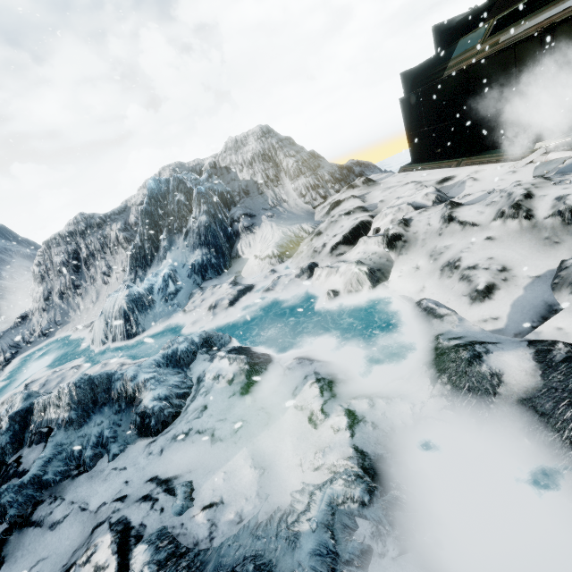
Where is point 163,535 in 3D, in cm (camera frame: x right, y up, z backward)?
(-145, -295, -338)

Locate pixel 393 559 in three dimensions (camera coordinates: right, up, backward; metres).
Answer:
(0.99, -2.51, -2.62)

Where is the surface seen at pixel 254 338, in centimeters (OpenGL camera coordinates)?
(-84, -138, -757)

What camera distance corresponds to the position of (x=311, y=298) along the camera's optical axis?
8.15 m

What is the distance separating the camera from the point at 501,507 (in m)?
2.84

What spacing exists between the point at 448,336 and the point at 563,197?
312 centimetres

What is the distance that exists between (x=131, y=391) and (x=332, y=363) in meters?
4.05

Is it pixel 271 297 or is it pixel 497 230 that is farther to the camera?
pixel 271 297

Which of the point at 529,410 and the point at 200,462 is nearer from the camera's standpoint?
the point at 529,410

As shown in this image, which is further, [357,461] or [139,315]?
[139,315]

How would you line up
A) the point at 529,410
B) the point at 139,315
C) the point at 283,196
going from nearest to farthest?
1. the point at 529,410
2. the point at 139,315
3. the point at 283,196

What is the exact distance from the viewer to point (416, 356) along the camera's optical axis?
187 inches

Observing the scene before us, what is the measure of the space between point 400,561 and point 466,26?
53.8ft

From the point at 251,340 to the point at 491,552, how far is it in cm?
570

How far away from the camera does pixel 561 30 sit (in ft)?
22.0

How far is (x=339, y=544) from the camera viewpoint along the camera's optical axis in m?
2.78

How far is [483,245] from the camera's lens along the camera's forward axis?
5523 millimetres

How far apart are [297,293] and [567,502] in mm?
6557

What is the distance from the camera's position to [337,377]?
15.7 feet

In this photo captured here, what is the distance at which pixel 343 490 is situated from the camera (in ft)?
10.3

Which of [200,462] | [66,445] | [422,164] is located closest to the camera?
[200,462]

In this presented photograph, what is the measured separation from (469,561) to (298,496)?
169 cm

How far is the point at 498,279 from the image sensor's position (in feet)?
15.8
